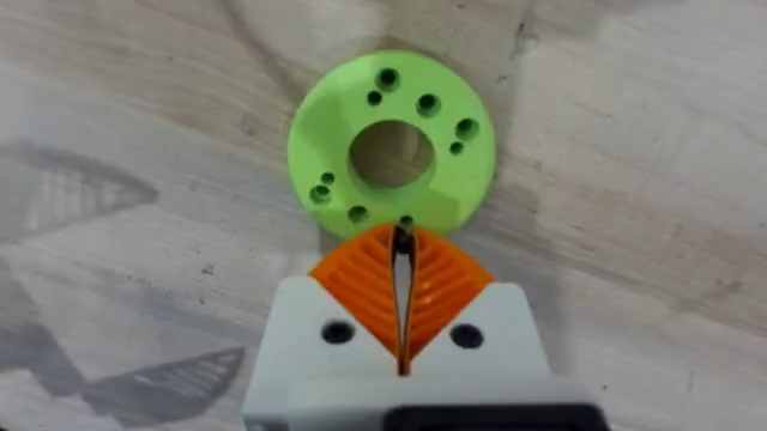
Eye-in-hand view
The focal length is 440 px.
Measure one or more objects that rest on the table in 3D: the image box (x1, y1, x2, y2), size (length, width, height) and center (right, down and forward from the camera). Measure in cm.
green plastic ring: [288, 51, 495, 238], [8.4, 7.4, 3.1], [0.5, -3.0, 18.6] cm

